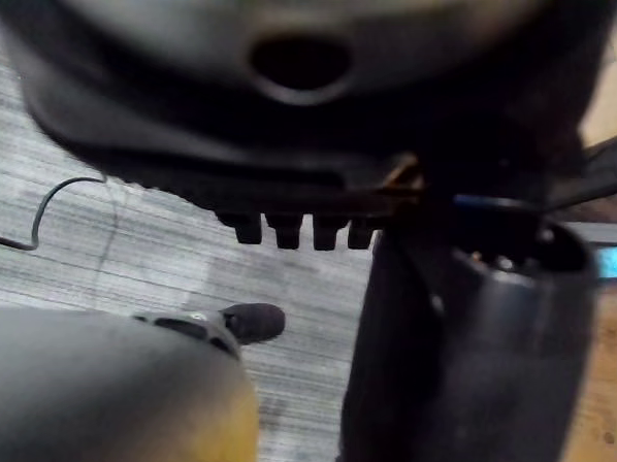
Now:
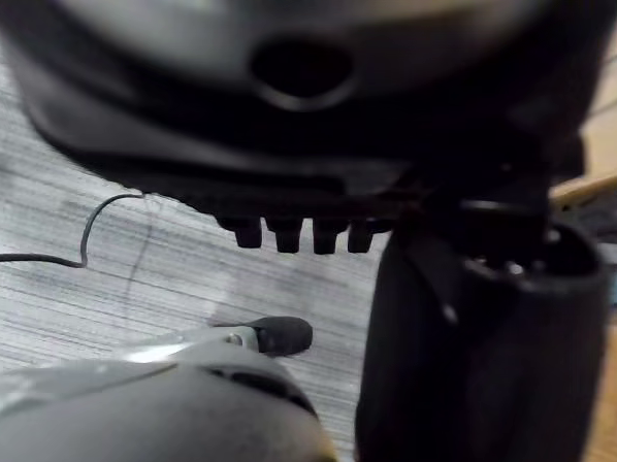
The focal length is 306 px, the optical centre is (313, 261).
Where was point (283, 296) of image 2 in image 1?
[254, 283]
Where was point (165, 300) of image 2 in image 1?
[133, 290]
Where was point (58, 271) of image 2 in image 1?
[18, 263]
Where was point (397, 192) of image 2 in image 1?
on the gripper
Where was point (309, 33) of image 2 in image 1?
on the gripper
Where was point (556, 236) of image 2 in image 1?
on the gripper
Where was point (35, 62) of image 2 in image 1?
on the gripper
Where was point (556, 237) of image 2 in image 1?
on the gripper
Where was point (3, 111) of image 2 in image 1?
out of view
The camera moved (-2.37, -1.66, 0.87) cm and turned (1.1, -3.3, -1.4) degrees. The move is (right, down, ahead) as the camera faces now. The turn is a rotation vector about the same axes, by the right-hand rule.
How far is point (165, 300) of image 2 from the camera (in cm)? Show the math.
Same point in image 1: (133, 290)
Lens distortion: small
With the camera's turn undone = (133, 290) rotated by (-1.1, 3.3, 1.4) degrees = (155, 291)
Parallax in x = 155 − 165 = -10 px
Pixels from centre = 155 − 313 = -158 px
Depth = (focal length × move right − pixels from centre × move ahead) / parallax = (306 × (-2.37) − (-158) × 0.87) / (-10) = (-725.22 − (-137.46)) / (-10) = -587.76 / (-10) = 58.8 cm
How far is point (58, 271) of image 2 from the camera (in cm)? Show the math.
Same point in image 1: (18, 263)
Lens distortion: small
With the camera's turn undone = (18, 263) rotated by (-1.1, 3.3, 1.4) degrees = (50, 262)
Parallax in y = 262 − 271 = -9 px, too small to triangulate
Depth by eye ≈ 56.3 cm
